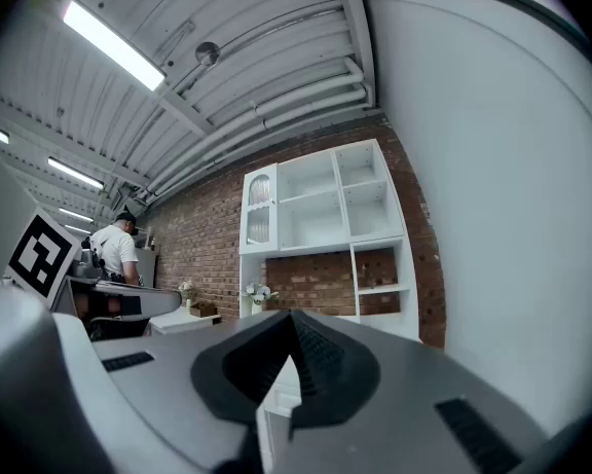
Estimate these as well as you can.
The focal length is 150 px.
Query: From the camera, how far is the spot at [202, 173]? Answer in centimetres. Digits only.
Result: 194.1
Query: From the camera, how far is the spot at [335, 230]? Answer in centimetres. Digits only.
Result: 104.5
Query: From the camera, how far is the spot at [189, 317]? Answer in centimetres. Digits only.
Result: 111.7
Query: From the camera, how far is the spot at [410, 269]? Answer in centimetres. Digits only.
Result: 63.3
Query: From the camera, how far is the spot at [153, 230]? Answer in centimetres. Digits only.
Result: 229.8
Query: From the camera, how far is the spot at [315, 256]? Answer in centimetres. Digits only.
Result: 112.2
